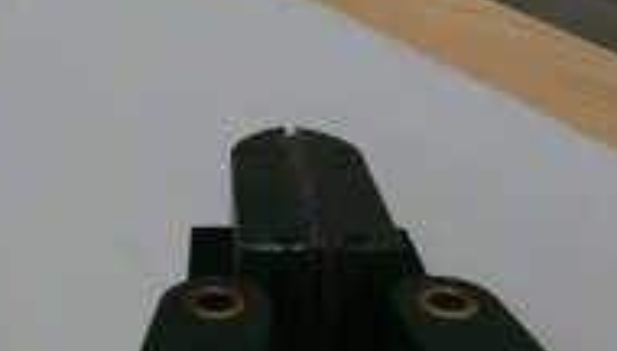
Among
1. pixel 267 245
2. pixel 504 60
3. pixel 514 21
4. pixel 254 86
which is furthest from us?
pixel 514 21

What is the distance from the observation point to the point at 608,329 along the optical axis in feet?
0.847

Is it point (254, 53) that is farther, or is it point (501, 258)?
point (254, 53)

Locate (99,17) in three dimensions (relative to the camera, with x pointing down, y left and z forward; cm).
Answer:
(-8.1, 10.8, 35.2)

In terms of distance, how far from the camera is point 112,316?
240mm

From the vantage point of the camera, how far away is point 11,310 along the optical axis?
0.778 feet

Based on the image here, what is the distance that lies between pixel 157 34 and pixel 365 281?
0.291 m

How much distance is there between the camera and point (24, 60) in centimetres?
32.6

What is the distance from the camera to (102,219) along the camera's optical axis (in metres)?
0.267

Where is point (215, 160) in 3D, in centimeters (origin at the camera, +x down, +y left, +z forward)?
(-0.6, 3.9, 29.3)

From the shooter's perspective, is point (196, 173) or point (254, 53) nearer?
point (196, 173)

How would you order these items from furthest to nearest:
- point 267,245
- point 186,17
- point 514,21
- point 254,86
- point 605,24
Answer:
point 605,24
point 514,21
point 186,17
point 254,86
point 267,245

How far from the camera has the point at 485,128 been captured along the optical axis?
0.321 m

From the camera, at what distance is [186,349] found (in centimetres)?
6.4

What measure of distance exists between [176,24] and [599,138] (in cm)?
21.3

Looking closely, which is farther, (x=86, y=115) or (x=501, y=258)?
(x=86, y=115)

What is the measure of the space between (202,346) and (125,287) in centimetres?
19.4

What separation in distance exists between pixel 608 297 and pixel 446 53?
16.4cm

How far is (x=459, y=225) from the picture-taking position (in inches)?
11.14

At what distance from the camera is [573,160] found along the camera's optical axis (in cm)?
31.3

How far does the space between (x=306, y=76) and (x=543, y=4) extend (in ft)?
4.288

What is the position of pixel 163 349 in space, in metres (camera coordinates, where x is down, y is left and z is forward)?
(0.016, 0.013, 0.064)
